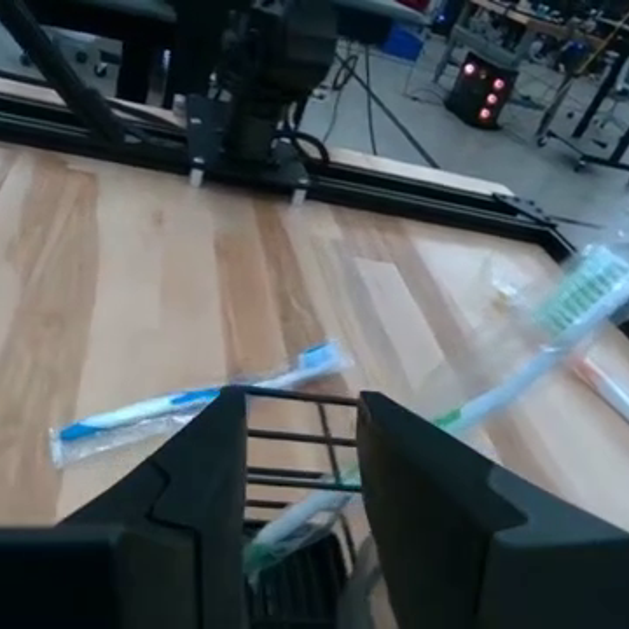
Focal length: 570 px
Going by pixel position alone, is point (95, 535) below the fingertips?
yes
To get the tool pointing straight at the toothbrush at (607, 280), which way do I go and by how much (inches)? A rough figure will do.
right by 3, up by 0
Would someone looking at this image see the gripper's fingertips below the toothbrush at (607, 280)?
yes
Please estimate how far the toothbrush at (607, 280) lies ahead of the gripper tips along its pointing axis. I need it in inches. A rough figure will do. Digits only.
2
